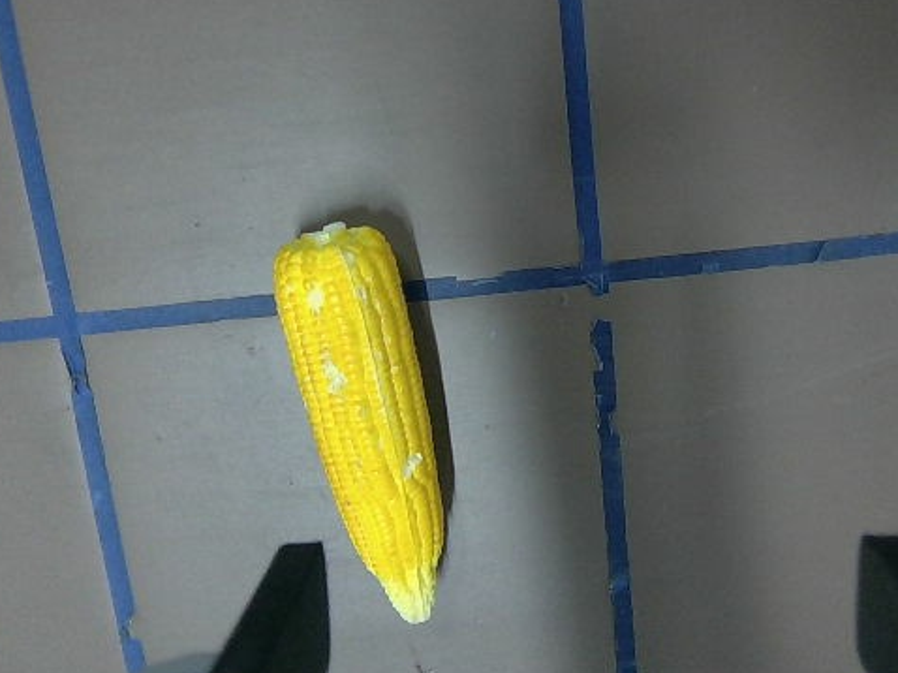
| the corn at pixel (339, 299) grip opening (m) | 0.047 |
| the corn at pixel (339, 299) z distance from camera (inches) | 13.5 |
